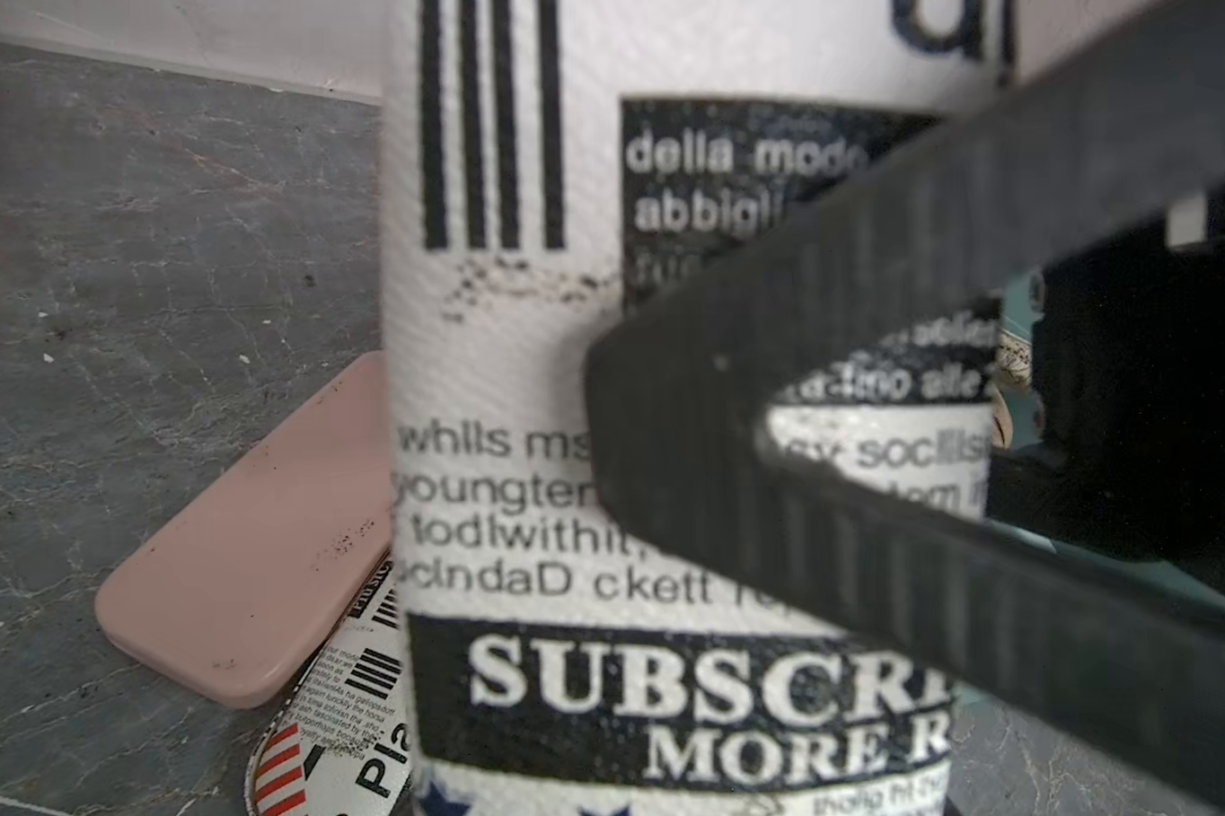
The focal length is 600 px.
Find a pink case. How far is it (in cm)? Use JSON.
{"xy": [224, 601], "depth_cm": 23.0}
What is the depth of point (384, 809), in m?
0.215
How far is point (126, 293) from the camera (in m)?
0.304
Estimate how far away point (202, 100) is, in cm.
39.2
